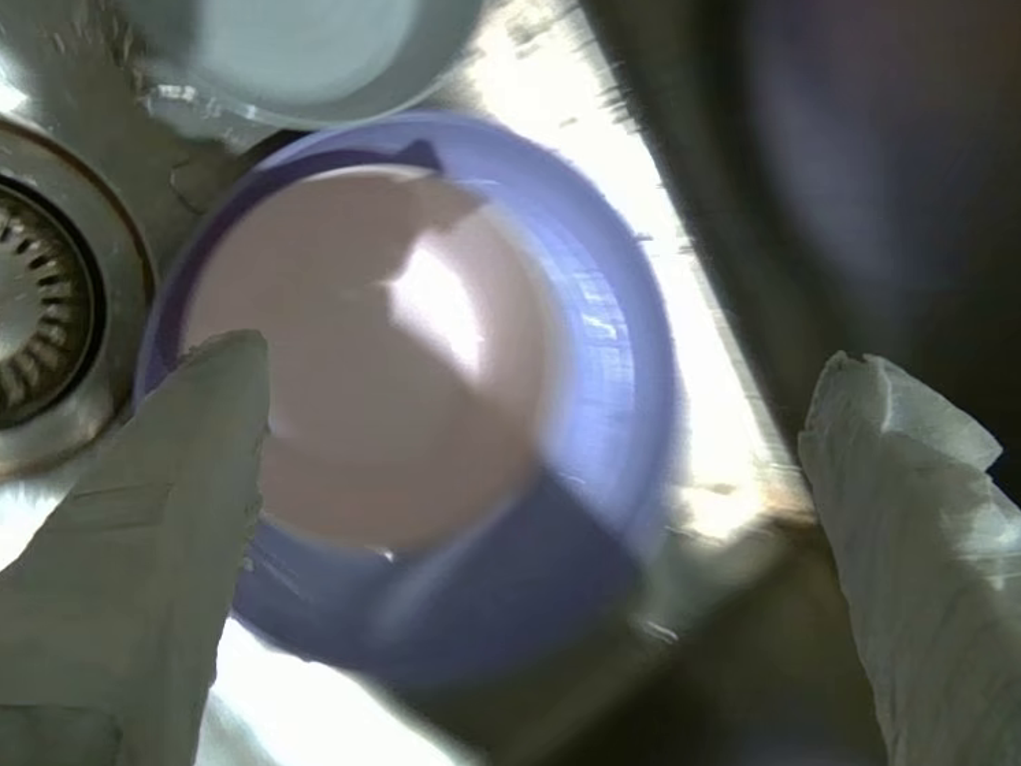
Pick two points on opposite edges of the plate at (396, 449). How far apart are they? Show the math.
Real size ≈ 21.0 cm
Endpoints: (305, 659), (531, 141)
Size in pixels = sqrt((531 - 305)^2 + (659 - 141)^2) = 565 px
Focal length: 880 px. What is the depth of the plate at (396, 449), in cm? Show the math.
Distance = focal length * real size / size in pixels = 880 * 21.0 / 565 = 32.7 cm
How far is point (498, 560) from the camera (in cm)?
35.6
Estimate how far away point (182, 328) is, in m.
0.301
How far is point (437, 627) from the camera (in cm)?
34.9
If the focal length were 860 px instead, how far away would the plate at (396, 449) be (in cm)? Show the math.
Distance = focal length * real size / size in pixels = 860 * 21.0 / 565 = 32.0 cm
